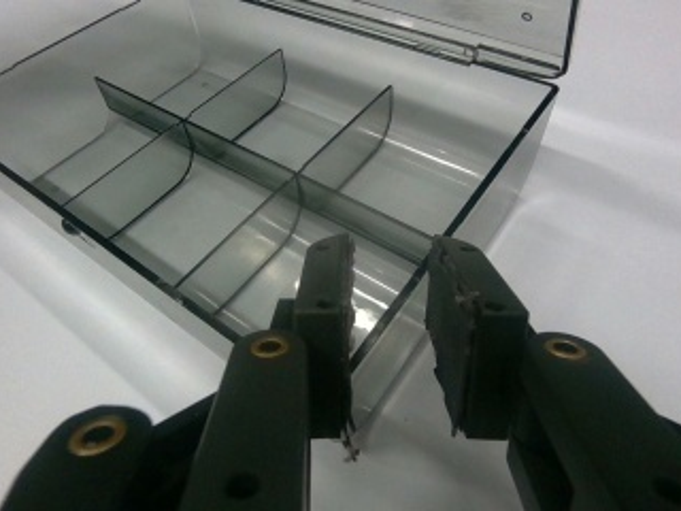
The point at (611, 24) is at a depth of 248 millimetres.
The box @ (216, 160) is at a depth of 187 millimetres.
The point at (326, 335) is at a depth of 73 millimetres.
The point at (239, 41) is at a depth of 219 millimetres.
